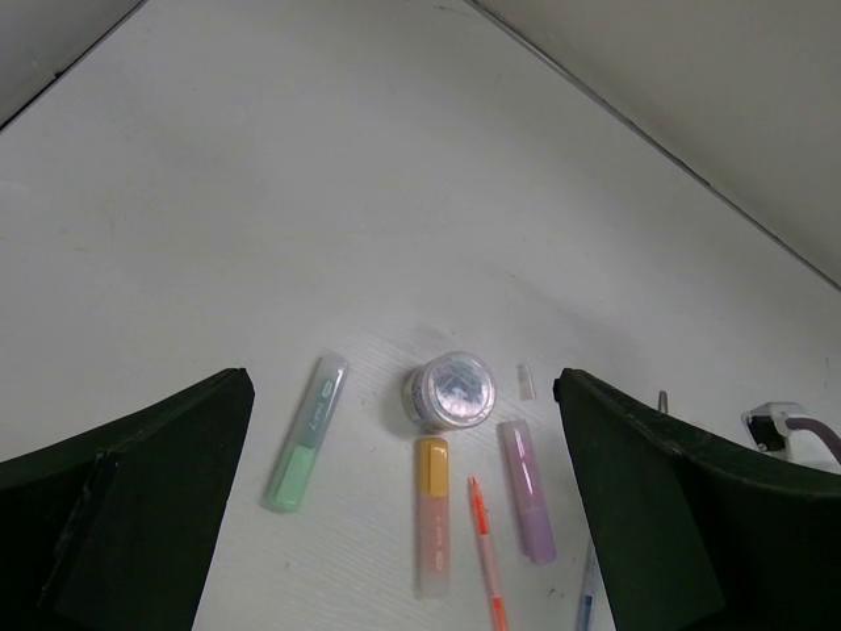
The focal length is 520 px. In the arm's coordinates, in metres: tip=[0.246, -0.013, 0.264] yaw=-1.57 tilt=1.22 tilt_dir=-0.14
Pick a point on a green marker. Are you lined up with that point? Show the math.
Green marker: at (305, 434)
Going straight down, the gripper lands at: (294, 443)
Gap right in the image ≈ 0.008 m
Gap up in the image ≈ 0.006 m
Image right, in the arm's axes = (cos(yaw), sin(yaw)) = (cos(-1.57), sin(-1.57)) = (0.001, -1.000)
Image up, in the arm's axes = (-sin(yaw), cos(yaw)) = (1.000, 0.001)
Move = gap right × image right + gap up × image up = 0.008 × (0.001, -1.000) + 0.006 × (1.000, 0.001) = (0.006, -0.008) m
New position = tip + move = (0.246, -0.013) + (0.006, -0.008) = (0.252, -0.021) m
Length of the move = √(0.006² + (-0.008)²) = 0.010 m
Lined up (within 0.02 m)? 0.010 < 0.02, so yes
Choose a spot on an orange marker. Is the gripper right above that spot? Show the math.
Orange marker: at (434, 533)
Going straight down, the gripper lands at: (294, 443)
Gap right in the image ≈ 0.110 m
Gap up in the image ≈ -0.065 m
Image right, in the arm's axes = (cos(yaw), sin(yaw)) = (cos(-1.57), sin(-1.57)) = (0.001, -1.000)
Image up, in the arm's axes = (-sin(yaw), cos(yaw)) = (1.000, 0.001)
Move = gap right × image right + gap up × image up = 0.110 × (0.001, -1.000) + (-0.065) × (1.000, 0.001) = (-0.065, -0.110) m
New position = tip + move = (0.246, -0.013) + (-0.065, -0.110) = (0.181, -0.123) m
Length of the move = √((-0.065)² + (-0.110)²) = 0.128 m
Lined up (within 0.02 m)? 0.128 ≥ 0.02, so no
